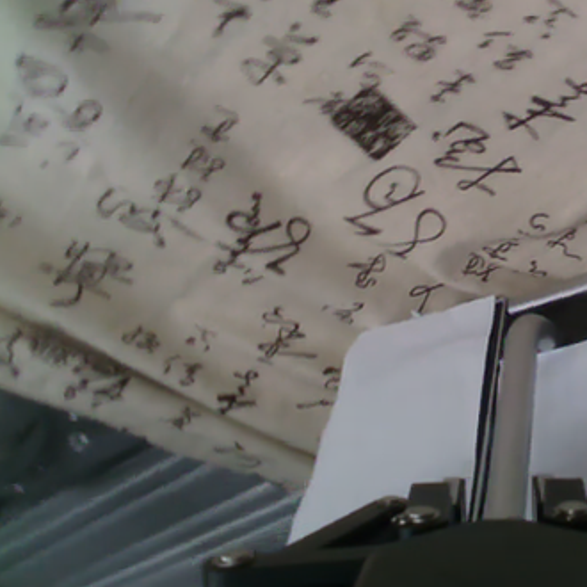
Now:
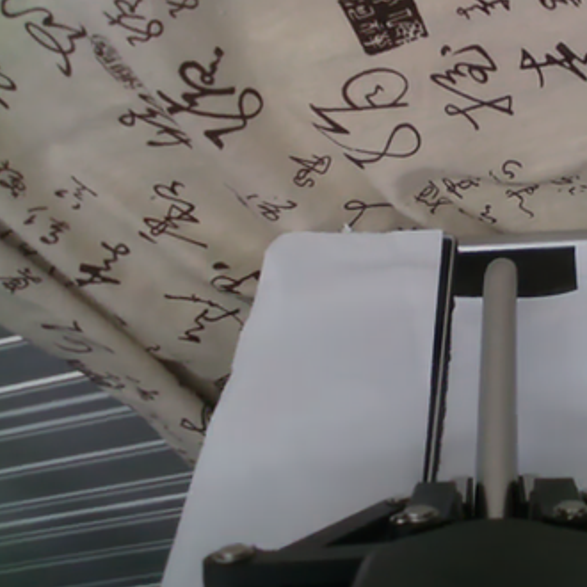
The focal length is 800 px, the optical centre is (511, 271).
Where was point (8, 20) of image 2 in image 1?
[106, 219]
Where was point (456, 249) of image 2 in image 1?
[506, 312]
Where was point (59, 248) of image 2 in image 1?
[197, 386]
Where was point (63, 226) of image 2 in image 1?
[196, 368]
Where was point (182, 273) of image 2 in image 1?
[305, 383]
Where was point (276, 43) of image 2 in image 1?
[299, 174]
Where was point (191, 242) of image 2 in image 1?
[302, 356]
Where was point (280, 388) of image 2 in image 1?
[350, 480]
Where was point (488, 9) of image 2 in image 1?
[456, 88]
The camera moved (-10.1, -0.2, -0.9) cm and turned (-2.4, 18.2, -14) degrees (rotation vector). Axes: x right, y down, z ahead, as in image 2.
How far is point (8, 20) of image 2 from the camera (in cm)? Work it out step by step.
Match in image 1: (106, 219)
Lens distortion: small
Without the rotation = (106, 219) rotated by (2.4, -18.2, 14) degrees = (-253, 9)
Disparity in x = -253 - 8 = -261 px
Pixels from centre = -253 - 511 = -764 px
Depth = (focal length * move right - pixels from centre * move ahead) / disparity = (800 * (-10.1) - (-764) * (-0.9)) / (-261) = (-8080 - 687.6) / (-261) = -8767.6 / (-261) = 33.6 cm
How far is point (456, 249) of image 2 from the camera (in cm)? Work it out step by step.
Match in image 1: (506, 312)
Lens distortion: small
Without the rotation = (506, 312) rotated by (2.4, -18.2, 14) degrees = (239, 245)
Disparity in x = 239 - 456 = -217 px
Pixels from centre = 239 - 511 = -272 px
Depth = (focal length * move right - pixels from centre * move ahead) / disparity = (800 * (-10.1) - (-272) * (-0.9)) / (-217) = (-8080 - 244.8) / (-217) = -8324.8 / (-217) = 38.4 cm
